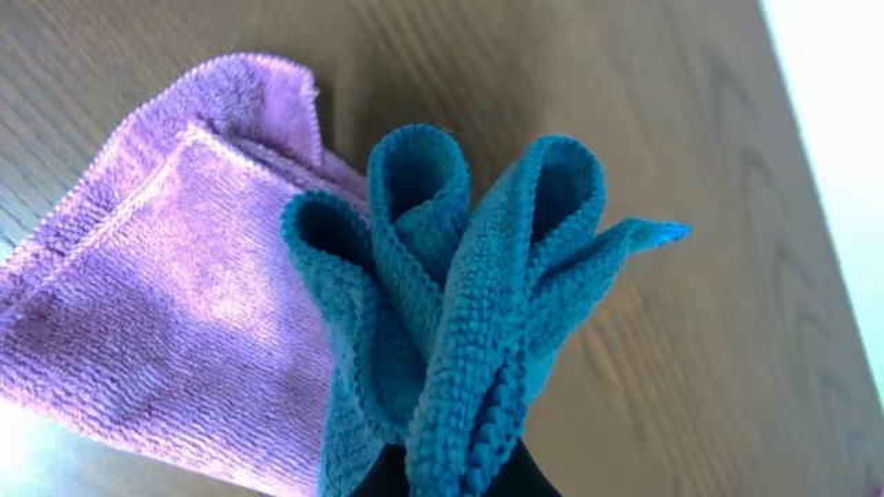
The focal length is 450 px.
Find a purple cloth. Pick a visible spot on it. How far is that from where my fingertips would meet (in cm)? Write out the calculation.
Where the fingertips would meet: pixel (441, 408), depth ≈ 9.5 cm
Purple cloth: pixel (178, 304), depth ≈ 16.1 cm
Forward = object depth - fingertip depth = 16.1 - 9.5 = 6.6 cm
Right of the fingertips ≈ -9.6 cm
Down from the fingertips ≈ -1.4 cm
Total distance = √(forward² + right² + down²) = √(6.6² + (-9.6)² + (-1.4)²) = 11.7 cm
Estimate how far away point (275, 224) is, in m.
0.162
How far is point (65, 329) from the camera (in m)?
0.137
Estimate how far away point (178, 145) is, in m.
0.150
